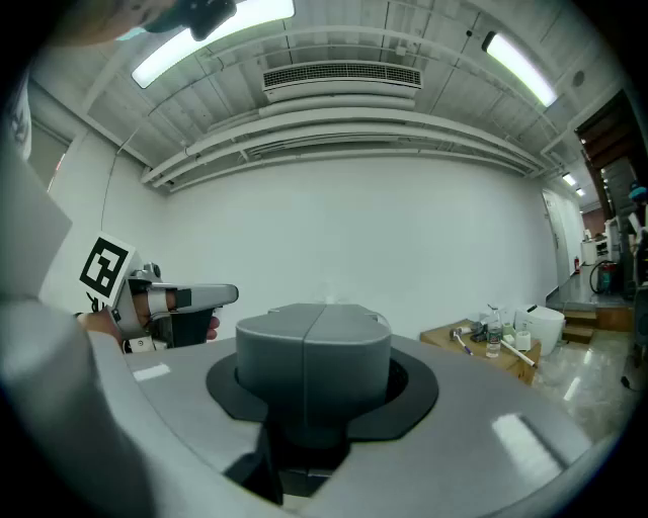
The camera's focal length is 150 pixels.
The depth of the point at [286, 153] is 4.7 feet.
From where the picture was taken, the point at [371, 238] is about 4.3 feet away.
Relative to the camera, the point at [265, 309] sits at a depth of 4.1 feet.
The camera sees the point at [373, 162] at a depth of 4.6 feet.
